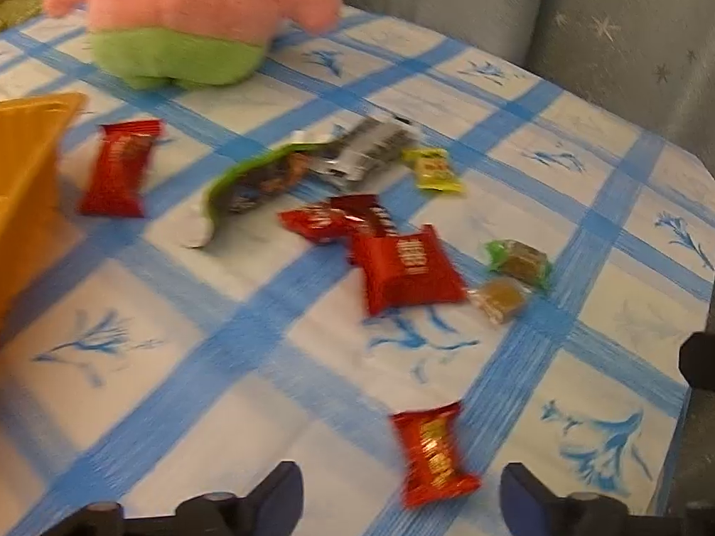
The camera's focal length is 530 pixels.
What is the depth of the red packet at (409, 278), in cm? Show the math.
Real span ≈ 3.5 cm
Opposite edges: (402, 236), (414, 305)
Span in the image = √((414 − 402)² + (305 − 236)²) = 70 px
Depth = focal length × real span / span in the image = 530 × 3.5 / 70 = 26.5 cm
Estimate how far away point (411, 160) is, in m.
0.351
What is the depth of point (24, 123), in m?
0.257
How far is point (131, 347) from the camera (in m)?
0.239
